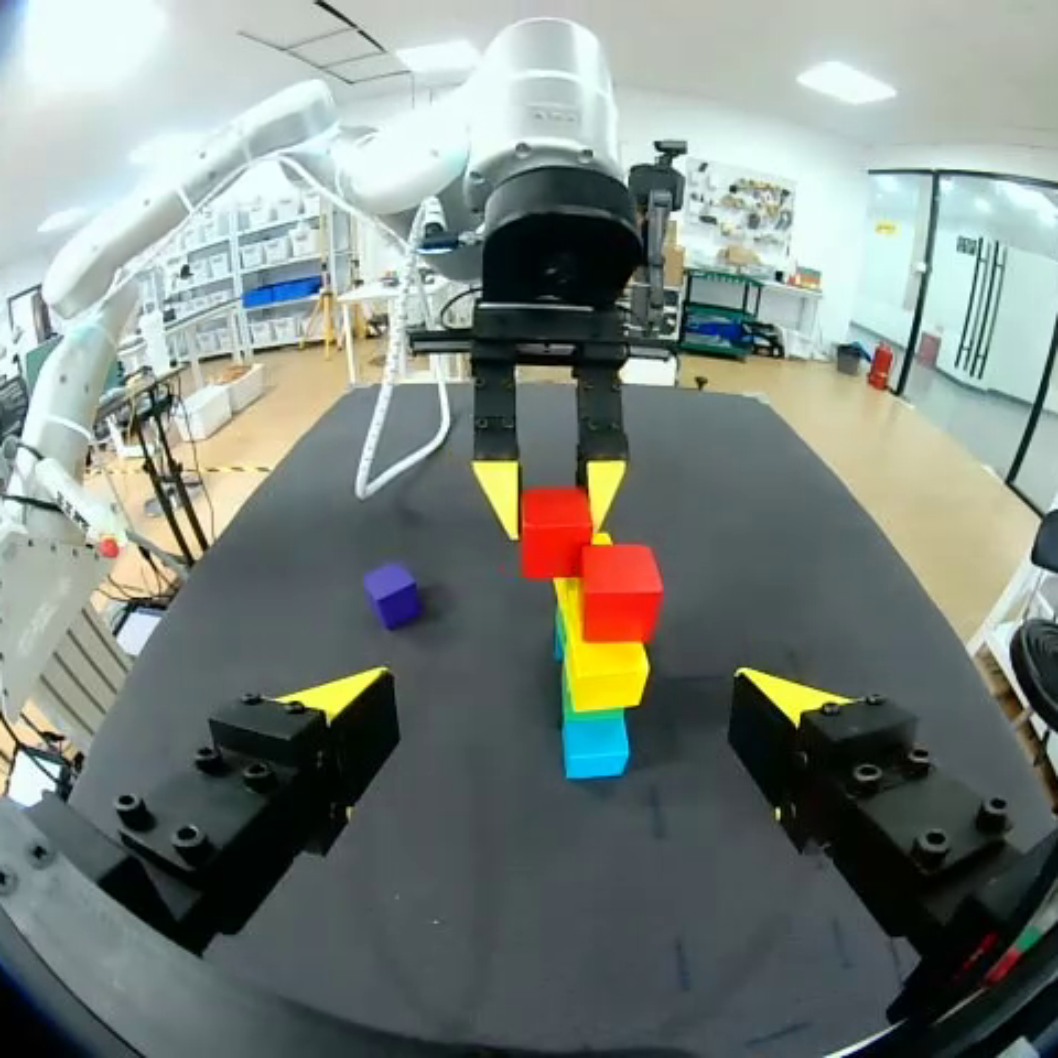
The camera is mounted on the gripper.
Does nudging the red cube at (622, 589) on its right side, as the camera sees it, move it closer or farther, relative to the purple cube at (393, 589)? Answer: closer
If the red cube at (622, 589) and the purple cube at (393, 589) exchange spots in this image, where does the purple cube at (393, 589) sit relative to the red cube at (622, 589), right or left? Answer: right
